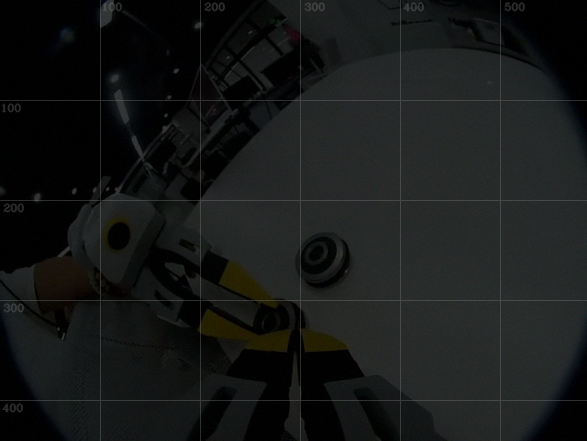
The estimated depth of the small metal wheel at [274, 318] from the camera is 13.0 cm.
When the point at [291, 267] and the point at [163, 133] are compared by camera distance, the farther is the point at [163, 133].
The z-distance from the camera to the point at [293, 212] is 22.2 cm.
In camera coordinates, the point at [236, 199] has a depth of 34.2 cm.
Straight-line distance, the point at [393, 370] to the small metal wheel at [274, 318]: 9.0 cm.
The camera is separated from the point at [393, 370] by 8.5 cm.
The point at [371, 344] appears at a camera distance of 10.3 cm.
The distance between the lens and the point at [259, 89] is 205.1 cm.
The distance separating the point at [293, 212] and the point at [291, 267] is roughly 7.0 cm.
